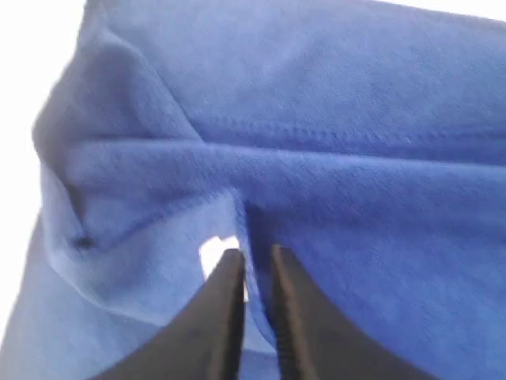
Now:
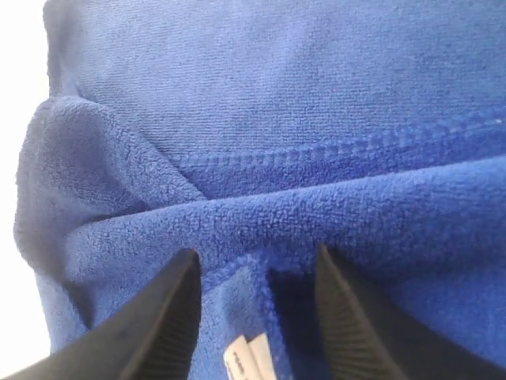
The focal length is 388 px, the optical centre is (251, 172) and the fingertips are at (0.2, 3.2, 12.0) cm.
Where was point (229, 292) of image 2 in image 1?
[212, 209]
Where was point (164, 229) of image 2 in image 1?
[171, 157]
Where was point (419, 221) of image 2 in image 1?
[348, 188]
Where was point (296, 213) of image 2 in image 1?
[273, 167]
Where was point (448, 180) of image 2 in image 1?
[371, 167]
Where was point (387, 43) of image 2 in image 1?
[356, 71]
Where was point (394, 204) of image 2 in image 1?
[336, 174]
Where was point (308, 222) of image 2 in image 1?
[280, 175]
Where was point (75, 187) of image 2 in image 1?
[98, 107]
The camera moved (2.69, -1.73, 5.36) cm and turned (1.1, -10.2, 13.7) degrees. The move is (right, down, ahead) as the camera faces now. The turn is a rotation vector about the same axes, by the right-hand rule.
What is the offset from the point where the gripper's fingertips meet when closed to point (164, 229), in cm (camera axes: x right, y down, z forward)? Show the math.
Same point in image 1: (171, 157)
Lens distortion: small
Corrected for the turn = (171, 157) rotated by (-1.1, 10.2, -13.7) degrees = (240, 175)
Disparity in x = 240 - 164 = 76 px
Pixels from centre = 240 - 251 = -11 px
Depth = (focal length * move right - pixels from centre * move ahead) / disparity = (388 * 2.69 - (-11) * 5.36) / 76 = (1043.72 - (-58.96)) / 76 = 1102.68 / 76 = 14.5 cm
Right of the camera = (x - centre x) * depth / focal length = (164 - 251) * 14.5 / 388 = -3.3 cm
Down from the camera = (y - centre y) * depth / focal length = (229 - 172) * 14.5 / 388 = 2.1 cm
From the fingertips = (right, down, depth) - fingertips = (-3.3, 2.1, 14.5) - (0.2, 3.2, 12.0) = (-3.5, -1.1, 2.5) cm
Would closing now pinch that exact spot? no
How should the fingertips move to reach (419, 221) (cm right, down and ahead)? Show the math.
Same point in image 1: (348, 188)
Lens distortion: small
Corrected for the turn = (348, 188) rotated by (-1.1, 10.2, -13.7) degrees = (427, 163)
Disparity in y = 163 - 221 = -58 px
Pixels from centre = 163 - 172 = -9 px
Depth = (focal length * move down - pixels from centre * move ahead) / disparity = (388 * (-1.73) - (-9) * 5.36) / (-58) = (-671.24 - (-48.24)) / (-58) = -623 / (-58) = 10.7 cm
Right of the camera = (x - centre x) * depth / focal length = (419 - 251) * 10.7 / 388 = 4.6 cm
Down from the camera = (y - centre y) * depth / focal length = (221 - 172) * 10.7 / 388 = 1.4 cm
From the fingertips = (right, down, depth) - fingertips = (4.6, 1.4, 10.7) - (0.2, 3.2, 12.0) = (4.4, -1.8, -1.3) cm
Would closing now pinch that exact spot? no
